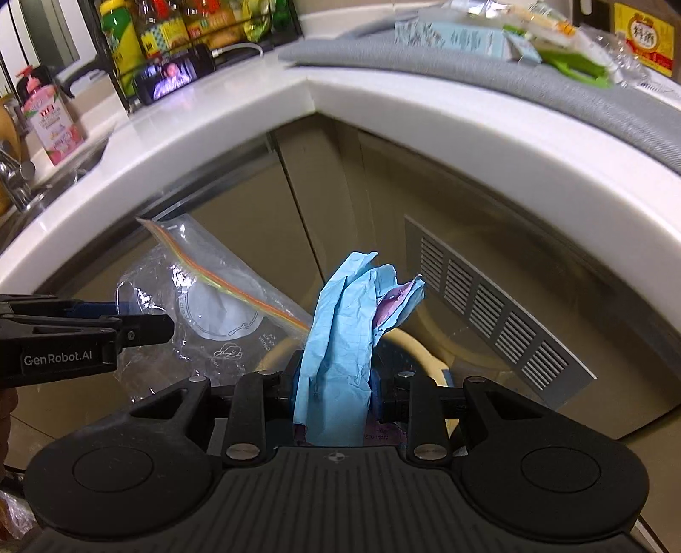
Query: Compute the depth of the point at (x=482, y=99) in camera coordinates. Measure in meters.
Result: Around 0.162 meters.
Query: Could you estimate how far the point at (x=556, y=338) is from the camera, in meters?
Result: The point at (x=556, y=338) sits about 0.198 meters away.
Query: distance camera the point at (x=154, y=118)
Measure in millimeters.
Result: Around 341 millimeters.
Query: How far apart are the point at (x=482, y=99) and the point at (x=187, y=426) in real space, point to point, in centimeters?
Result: approx 21.8 centimeters
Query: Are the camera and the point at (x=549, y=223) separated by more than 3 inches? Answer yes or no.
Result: yes
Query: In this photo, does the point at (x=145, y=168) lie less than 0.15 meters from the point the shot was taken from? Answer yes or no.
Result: no
